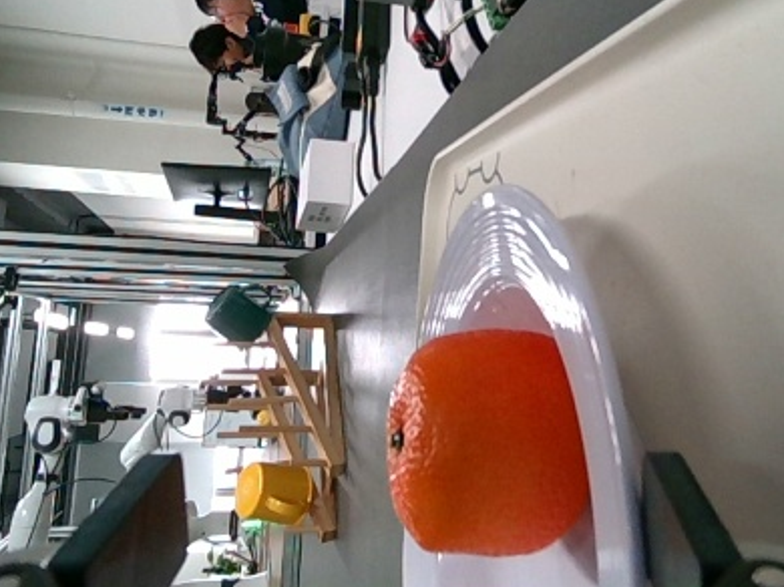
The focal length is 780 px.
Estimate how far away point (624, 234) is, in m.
0.233
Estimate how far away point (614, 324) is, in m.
0.236
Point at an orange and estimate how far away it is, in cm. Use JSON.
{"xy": [489, 477], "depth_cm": 22.0}
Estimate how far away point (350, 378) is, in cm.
83.8
